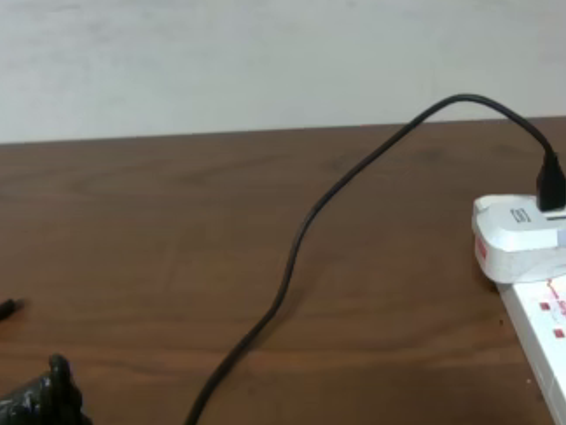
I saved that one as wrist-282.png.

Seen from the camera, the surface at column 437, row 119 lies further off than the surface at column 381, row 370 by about 28.9 cm.
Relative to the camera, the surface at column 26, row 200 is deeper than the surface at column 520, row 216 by 21.8 cm.
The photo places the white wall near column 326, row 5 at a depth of 55.4 cm.
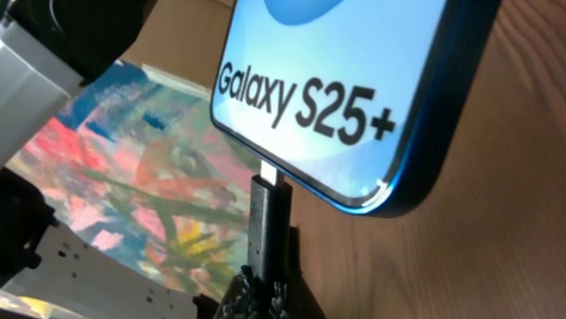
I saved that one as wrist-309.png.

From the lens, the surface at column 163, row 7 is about 79.0 cm away.
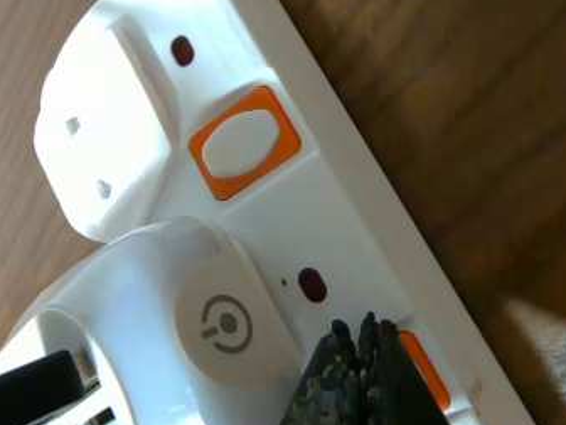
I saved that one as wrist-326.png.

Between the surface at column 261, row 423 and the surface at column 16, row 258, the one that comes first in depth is the surface at column 261, row 423.
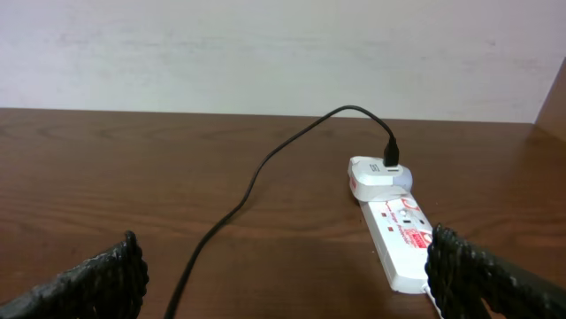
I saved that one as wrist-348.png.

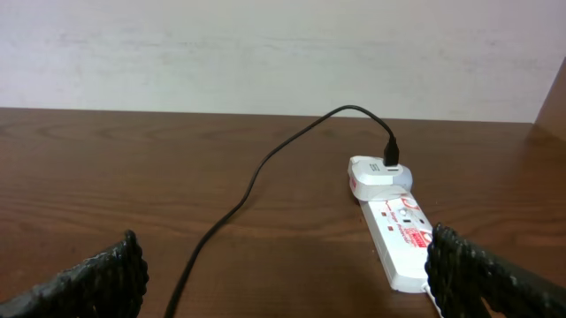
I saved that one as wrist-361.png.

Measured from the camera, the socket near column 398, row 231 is 30.0 cm away.
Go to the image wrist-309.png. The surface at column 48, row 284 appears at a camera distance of 33.6 cm.
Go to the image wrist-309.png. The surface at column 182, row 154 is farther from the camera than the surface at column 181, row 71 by 21.3 cm.
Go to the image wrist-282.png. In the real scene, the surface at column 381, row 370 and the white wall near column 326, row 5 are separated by 37.7 cm, point to point.
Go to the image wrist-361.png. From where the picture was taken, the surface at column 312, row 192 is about 39.2 cm away.
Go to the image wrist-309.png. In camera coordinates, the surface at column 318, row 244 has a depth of 56.6 cm.
